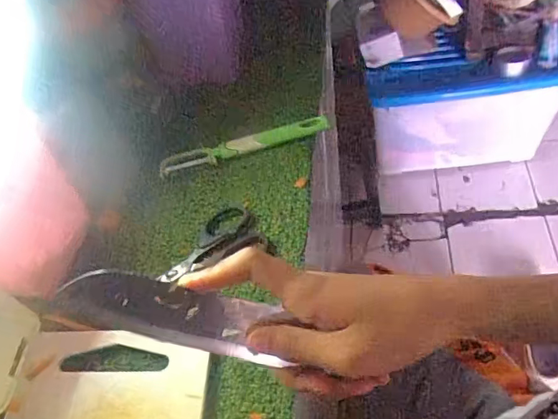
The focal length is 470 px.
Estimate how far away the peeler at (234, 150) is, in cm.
47.5
